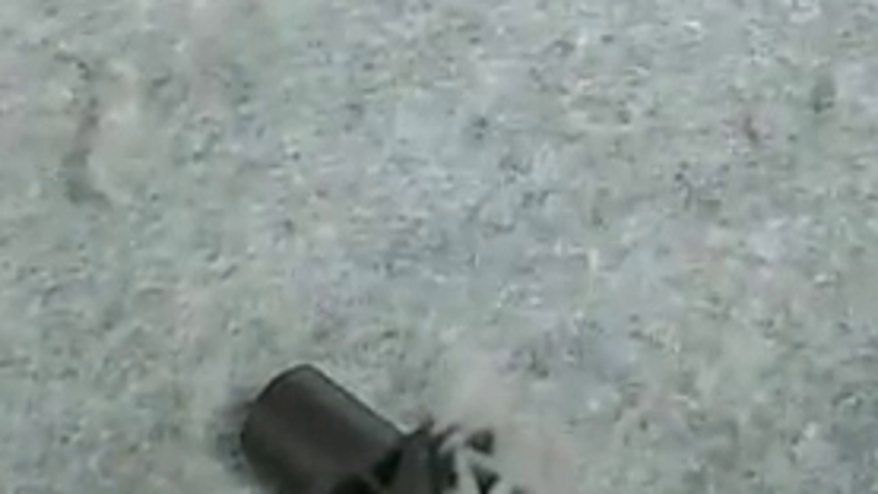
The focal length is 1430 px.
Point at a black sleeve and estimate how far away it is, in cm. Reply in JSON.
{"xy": [309, 422], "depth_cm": 21.5}
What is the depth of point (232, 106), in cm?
28.5
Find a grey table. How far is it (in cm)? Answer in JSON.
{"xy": [778, 55], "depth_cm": 28.9}
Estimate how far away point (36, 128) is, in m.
0.283
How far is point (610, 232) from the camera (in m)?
0.258
